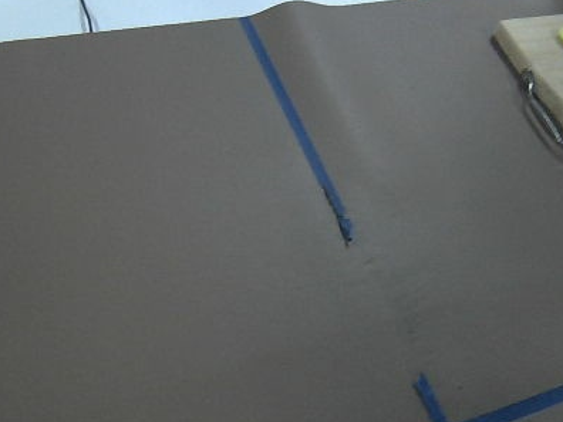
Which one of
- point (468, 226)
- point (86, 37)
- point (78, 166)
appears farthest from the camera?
point (86, 37)

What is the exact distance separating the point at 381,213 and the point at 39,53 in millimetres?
305

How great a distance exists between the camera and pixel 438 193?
0.530 metres

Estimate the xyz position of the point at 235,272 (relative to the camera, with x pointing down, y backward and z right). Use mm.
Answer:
(42, -449, -31)

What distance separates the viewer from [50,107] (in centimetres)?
50.9

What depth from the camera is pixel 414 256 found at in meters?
0.486

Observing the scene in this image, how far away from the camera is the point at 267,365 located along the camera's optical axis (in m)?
0.410

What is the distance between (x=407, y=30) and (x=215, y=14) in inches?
9.64

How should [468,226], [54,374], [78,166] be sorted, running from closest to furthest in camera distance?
[54,374] < [78,166] < [468,226]

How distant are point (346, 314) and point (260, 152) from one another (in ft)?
0.497

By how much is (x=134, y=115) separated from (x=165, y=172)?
6.2 centimetres

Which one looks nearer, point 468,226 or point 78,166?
point 78,166

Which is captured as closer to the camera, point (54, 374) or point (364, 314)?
point (54, 374)

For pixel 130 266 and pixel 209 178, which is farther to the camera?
pixel 209 178

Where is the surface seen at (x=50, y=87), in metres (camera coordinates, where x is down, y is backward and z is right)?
(-0.097, -0.522, -0.181)

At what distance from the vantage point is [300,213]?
19.36 inches

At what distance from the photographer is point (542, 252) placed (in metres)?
0.512

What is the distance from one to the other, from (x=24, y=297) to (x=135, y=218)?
0.302ft

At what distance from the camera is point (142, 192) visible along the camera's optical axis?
0.476 meters

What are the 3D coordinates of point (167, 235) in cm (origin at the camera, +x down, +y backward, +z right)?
(1.7, -45.7, -7.9)

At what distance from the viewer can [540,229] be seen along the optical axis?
1.725 ft

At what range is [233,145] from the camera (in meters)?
0.521

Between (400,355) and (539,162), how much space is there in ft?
0.790
